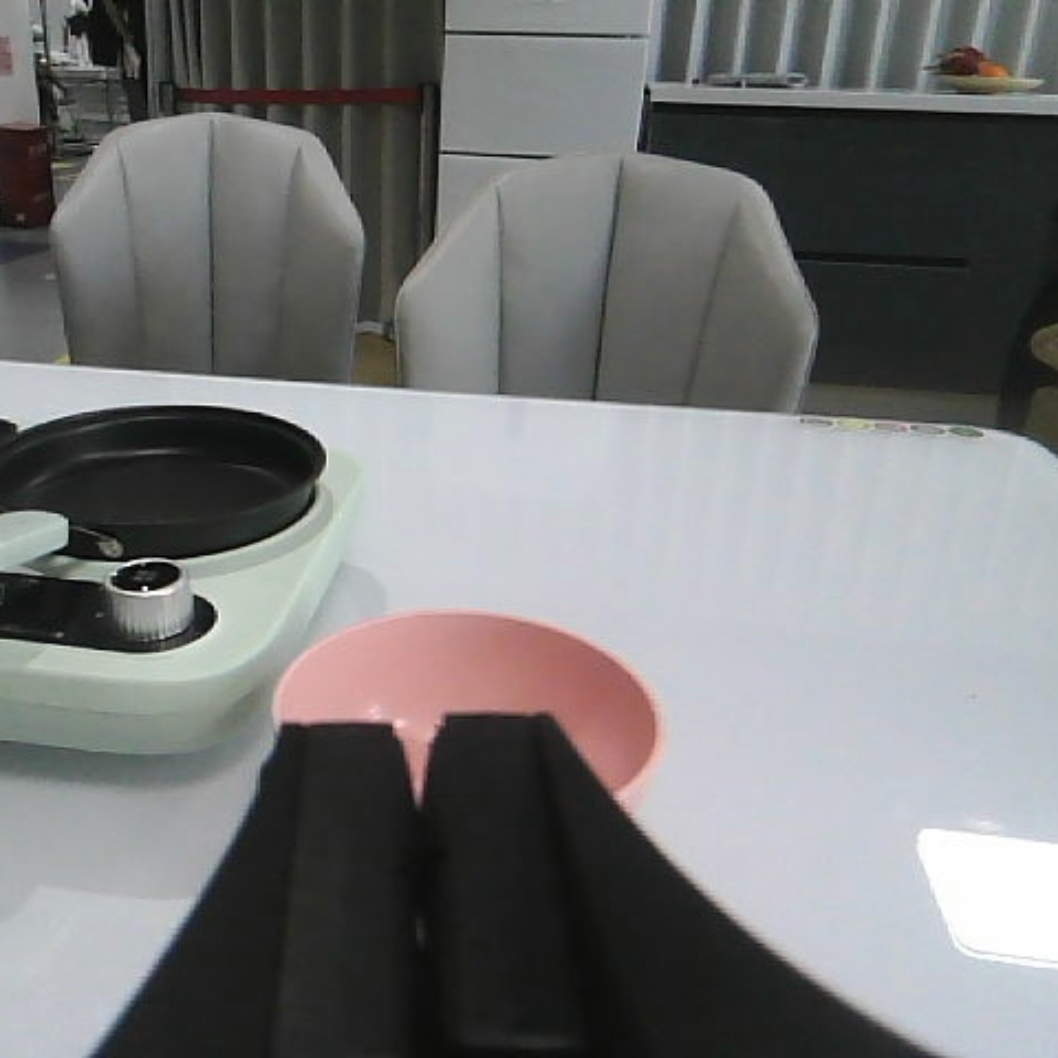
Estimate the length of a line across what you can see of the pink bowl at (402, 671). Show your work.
Real size ≈ 13.1 cm
Opposite edges: (276, 690), (657, 714)
Apparent size = √((657 − 276)² + (714 − 690)²) = 382 px
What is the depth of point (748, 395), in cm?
121.4
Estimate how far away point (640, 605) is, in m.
0.57
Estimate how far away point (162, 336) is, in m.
1.80
